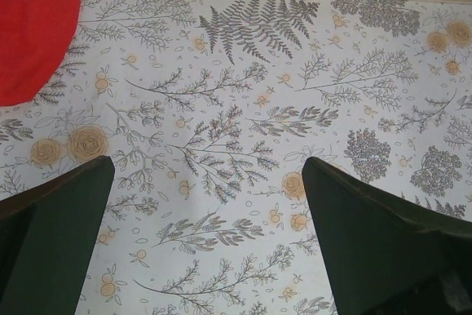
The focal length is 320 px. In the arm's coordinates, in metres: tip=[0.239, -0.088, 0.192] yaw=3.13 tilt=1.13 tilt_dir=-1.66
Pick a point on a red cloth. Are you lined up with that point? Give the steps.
Red cloth: at (15, 0)
Going straight down, the gripper lands at: (182, 185)
Gap right in the image ≈ -0.172 m
Gap up in the image ≈ 0.178 m
Image right, in the arm's axes = (cos(yaw), sin(yaw)) = (cos(3.13), sin(3.13)) = (-1.000, 0.012)
Image up, in the arm's axes = (-sin(yaw), cos(yaw)) = (-0.012, -1.000)
Move = gap right * image right + gap up * image up = -0.172 * (-1.000, 0.012) + 0.178 * (-0.012, -1.000) = (0.170, -0.180) m
New position = tip + move = (0.239, -0.088) + (0.170, -0.180) = (0.409, -0.268) m
Distance to move = sqrt(0.170^2 + (-0.180)^2) = 0.248 m
Lined up (within 0.02 m)? 0.248 >= 0.02, so no
